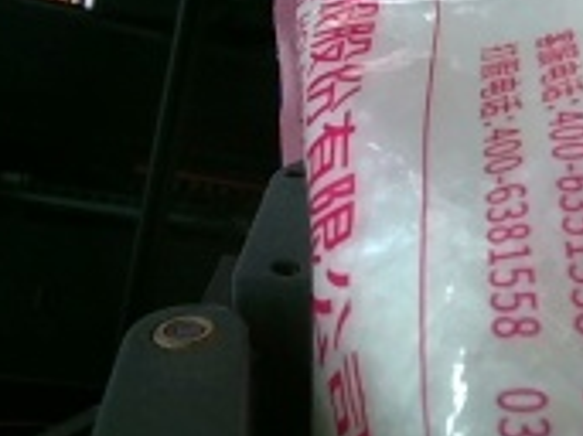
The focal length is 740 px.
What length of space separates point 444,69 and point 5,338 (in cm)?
195.1

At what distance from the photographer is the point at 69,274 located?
187.3 cm

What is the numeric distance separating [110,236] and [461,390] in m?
1.842

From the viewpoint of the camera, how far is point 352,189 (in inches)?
3.50

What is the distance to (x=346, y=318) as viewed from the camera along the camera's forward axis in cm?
8.2

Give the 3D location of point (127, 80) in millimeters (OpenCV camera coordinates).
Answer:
(-458, -397, 2220)

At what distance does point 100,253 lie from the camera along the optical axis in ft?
6.135

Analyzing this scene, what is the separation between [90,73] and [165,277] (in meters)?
0.759

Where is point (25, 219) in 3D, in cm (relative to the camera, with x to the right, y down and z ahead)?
(-60.5, 0.4, 182.8)

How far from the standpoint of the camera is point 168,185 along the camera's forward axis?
140.7cm

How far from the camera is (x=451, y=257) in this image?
80mm

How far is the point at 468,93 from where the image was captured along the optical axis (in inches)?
3.60

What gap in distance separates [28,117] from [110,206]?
0.454 meters

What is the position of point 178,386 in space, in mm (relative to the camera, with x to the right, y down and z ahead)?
(-10, 16, 74)

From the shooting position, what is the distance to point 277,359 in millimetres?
88

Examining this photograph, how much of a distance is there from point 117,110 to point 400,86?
7.326 feet

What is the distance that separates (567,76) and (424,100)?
0.059ft

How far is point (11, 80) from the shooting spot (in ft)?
7.229
